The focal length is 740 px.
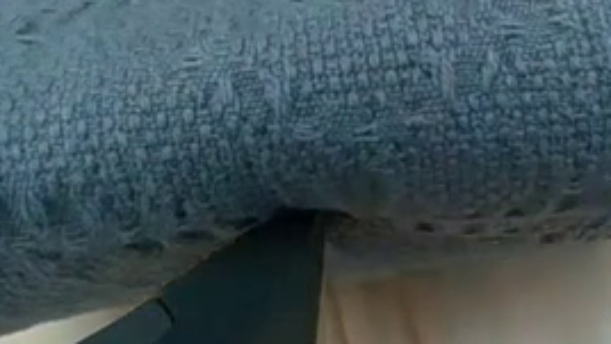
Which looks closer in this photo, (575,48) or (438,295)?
(575,48)

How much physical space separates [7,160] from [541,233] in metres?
0.069

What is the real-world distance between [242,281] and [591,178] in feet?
0.138

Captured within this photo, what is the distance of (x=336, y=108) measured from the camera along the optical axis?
0.281ft

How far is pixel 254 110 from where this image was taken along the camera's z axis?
0.088 metres

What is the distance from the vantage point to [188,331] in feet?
0.226

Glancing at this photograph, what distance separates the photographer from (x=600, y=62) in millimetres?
80

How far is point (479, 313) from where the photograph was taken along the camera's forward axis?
14.2cm

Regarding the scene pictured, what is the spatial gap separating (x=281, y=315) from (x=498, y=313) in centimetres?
7.2

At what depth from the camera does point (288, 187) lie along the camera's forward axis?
0.090 meters

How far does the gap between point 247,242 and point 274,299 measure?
12 millimetres

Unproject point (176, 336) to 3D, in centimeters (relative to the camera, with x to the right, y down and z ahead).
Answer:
(-1.1, 1.4, 6.8)

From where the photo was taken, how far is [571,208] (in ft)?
0.296

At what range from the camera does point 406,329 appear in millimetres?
142

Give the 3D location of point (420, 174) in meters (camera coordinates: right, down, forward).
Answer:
(0.014, 0.000, 0.086)

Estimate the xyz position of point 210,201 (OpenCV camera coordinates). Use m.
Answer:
(-0.011, 0.003, 0.093)

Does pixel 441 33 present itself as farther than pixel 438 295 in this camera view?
No

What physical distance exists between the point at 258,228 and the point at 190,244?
11 millimetres

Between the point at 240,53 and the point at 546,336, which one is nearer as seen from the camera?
the point at 240,53

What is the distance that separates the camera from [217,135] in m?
0.089
